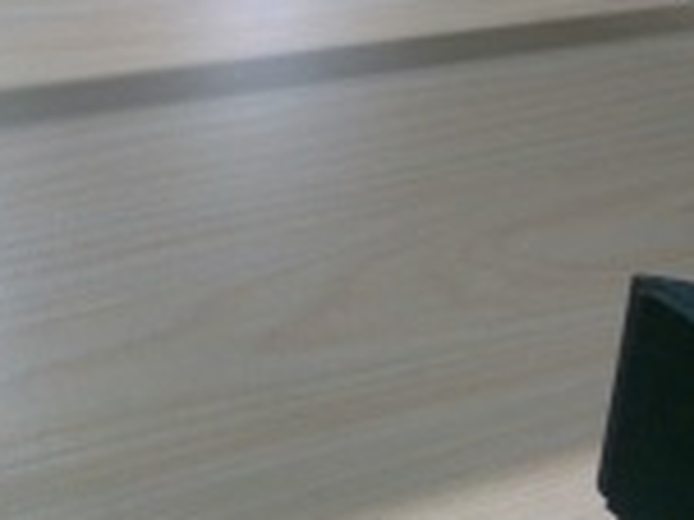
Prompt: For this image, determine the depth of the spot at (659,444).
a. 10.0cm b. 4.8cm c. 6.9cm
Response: a.

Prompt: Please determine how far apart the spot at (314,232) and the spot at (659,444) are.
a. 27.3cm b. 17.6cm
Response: b.

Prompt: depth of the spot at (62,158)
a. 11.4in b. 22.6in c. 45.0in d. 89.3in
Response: a.

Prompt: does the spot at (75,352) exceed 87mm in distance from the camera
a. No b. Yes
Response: b.

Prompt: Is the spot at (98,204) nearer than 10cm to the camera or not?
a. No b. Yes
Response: a.

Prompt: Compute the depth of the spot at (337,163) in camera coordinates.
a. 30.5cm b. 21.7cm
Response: a.

